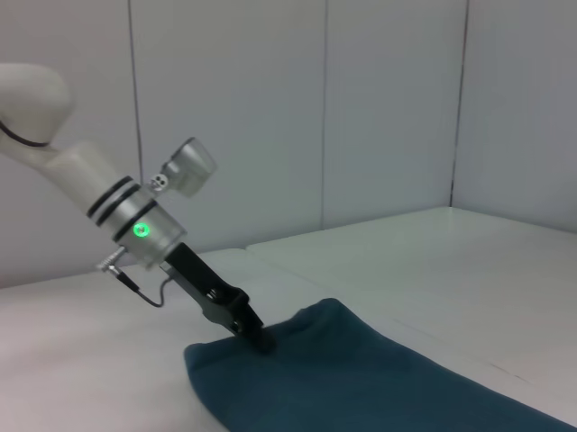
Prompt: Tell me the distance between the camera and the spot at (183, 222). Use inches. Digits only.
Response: 38.8

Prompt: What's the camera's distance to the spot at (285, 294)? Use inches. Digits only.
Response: 31.6

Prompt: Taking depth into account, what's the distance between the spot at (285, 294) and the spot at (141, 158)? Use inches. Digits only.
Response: 13.4

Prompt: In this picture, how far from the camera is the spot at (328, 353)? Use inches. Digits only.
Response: 24.8

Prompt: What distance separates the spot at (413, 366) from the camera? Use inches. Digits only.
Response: 23.8

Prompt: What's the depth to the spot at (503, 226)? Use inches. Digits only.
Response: 46.4

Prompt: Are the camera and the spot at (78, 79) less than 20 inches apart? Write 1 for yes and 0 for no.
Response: 0

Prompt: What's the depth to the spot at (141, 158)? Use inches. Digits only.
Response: 36.1

